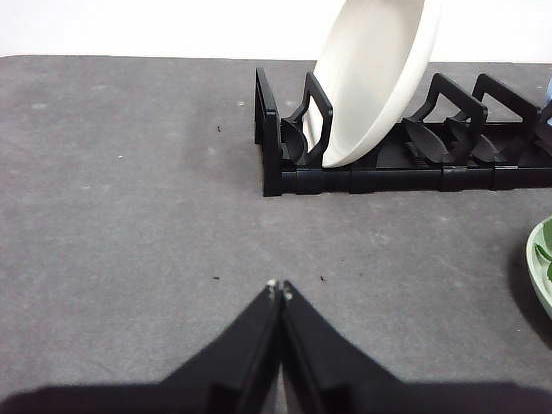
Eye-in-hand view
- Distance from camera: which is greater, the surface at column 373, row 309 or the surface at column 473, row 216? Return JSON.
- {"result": "surface at column 473, row 216"}
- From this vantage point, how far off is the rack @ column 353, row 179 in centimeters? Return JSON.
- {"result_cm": 40.3}
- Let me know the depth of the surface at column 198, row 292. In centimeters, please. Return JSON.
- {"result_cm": 29.8}
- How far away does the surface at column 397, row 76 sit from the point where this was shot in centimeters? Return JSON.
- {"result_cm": 38.1}
